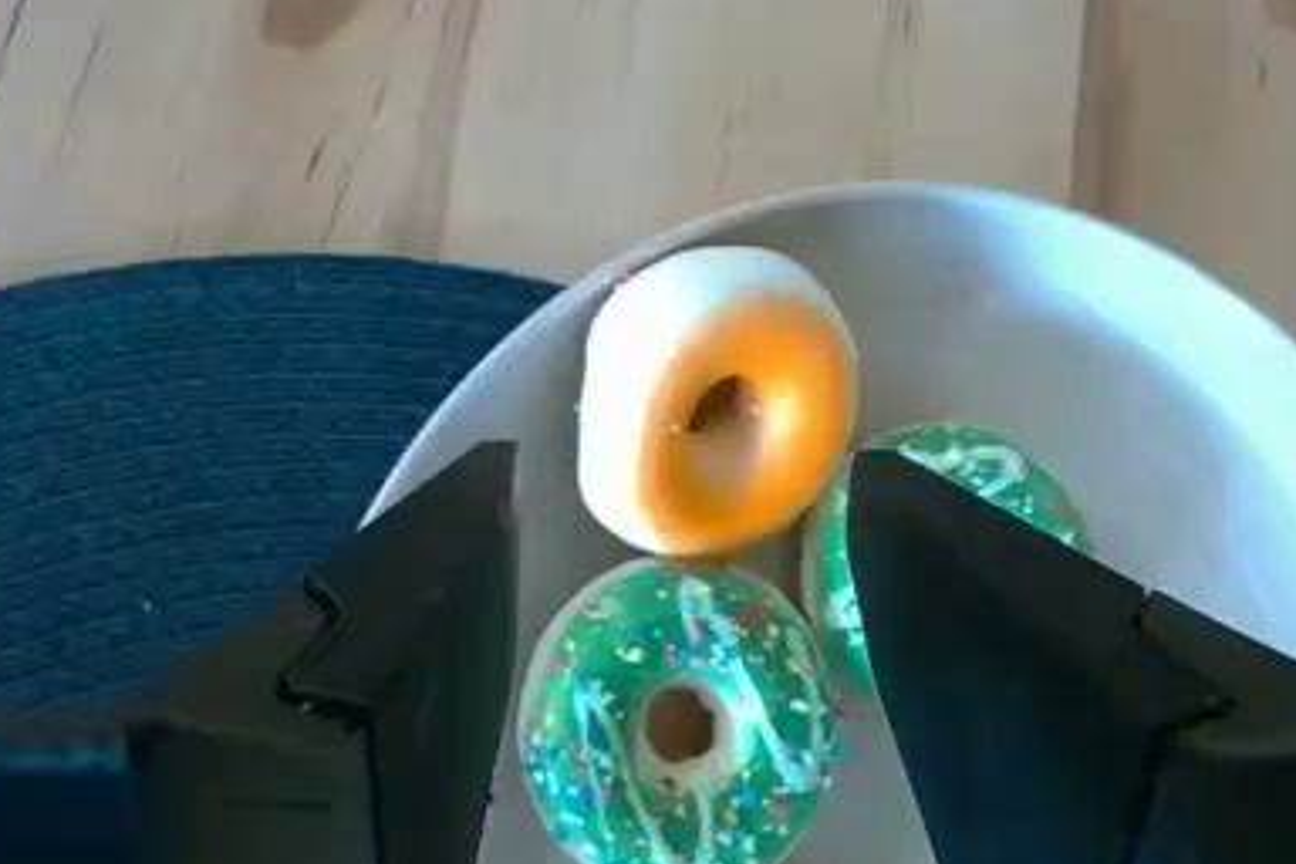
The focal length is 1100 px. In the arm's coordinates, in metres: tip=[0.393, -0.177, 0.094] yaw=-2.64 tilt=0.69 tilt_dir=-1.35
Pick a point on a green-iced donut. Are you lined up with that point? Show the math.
Green-iced donut: at (676, 696)
Going straight down, the gripper lands at: (569, 566)
Error right in the image ≈ 0.017 m
Error up in the image ≈ -0.019 m
Image right, in the arm's axes = (cos(yaw), sin(yaw)) = (cos(-2.64), sin(-2.64)) = (-0.877, -0.481)
Image up, in the arm's axes = (-sin(yaw), cos(yaw)) = (0.481, -0.877)
Move = error right × image right + error up × image up = 0.017 × (-0.877, -0.481) + (-0.019) × (0.481, -0.877) = (-0.024, 0.008) m
New position = tip + move = (0.393, -0.177) + (-0.024, 0.008) = (0.369, -0.169) m
Distance to move = √((-0.024)² + 0.008²) = 0.025 m
Lined up (within 0.02 m)? 0.025 ≥ 0.02, so no
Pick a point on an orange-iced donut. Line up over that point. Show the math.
Orange-iced donut: at (710, 403)
Going straight down, the gripper lands at: (569, 566)
Error right in the image ≈ 0.019 m
Error up in the image ≈ 0.025 m
Image right, in the arm's axes = (cos(yaw), sin(yaw)) = (cos(-2.64), sin(-2.64)) = (-0.877, -0.481)
Image up, in the arm's axes = (-sin(yaw), cos(yaw)) = (0.481, -0.877)
Move = error right × image right + error up × image up = 0.019 × (-0.877, -0.481) + 0.025 × (0.481, -0.877) = (-0.005, -0.031) m
New position = tip + move = (0.393, -0.177) + (-0.005, -0.031) = (0.388, -0.208) m
Distance to move = √((-0.005)² + (-0.031)²) = 0.031 m
Lined up before moving (within 0.02 m)? 0.031 ≥ 0.02, so no
